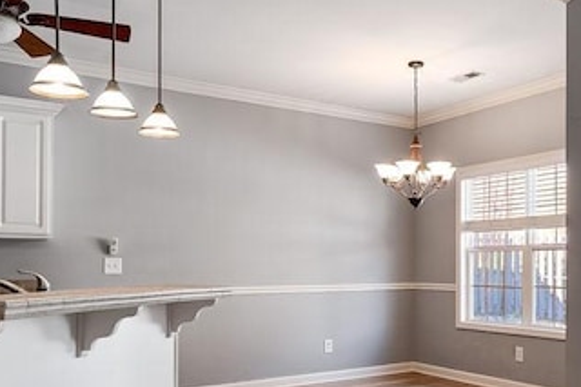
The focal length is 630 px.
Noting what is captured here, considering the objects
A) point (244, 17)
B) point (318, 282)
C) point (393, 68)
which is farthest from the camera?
point (318, 282)

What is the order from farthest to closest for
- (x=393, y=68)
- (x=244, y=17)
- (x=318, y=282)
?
1. (x=318, y=282)
2. (x=393, y=68)
3. (x=244, y=17)

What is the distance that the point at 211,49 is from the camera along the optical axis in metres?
4.98

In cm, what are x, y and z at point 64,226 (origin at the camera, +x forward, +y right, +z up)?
(521, -170, -27)

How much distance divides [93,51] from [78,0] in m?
0.91

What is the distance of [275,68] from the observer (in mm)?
5324

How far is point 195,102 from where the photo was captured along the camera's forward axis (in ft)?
19.2

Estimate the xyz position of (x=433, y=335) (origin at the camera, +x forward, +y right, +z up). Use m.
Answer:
(6.34, 1.48, -1.47)

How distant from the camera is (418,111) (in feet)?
21.7

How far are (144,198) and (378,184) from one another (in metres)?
2.36

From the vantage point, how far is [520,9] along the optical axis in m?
3.90

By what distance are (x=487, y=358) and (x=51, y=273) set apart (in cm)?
376

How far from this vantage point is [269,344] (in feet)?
19.3

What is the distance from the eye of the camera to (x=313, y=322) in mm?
6113

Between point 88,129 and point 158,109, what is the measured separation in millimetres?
2010

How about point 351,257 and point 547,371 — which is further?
point 351,257

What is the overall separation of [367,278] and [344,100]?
181 cm

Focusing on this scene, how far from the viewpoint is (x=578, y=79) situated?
340cm

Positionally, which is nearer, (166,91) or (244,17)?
(244,17)

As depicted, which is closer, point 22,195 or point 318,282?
point 22,195

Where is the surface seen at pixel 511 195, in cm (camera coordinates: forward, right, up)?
(561, 204, -1)

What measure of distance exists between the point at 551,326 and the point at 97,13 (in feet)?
13.6

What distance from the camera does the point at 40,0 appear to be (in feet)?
14.2
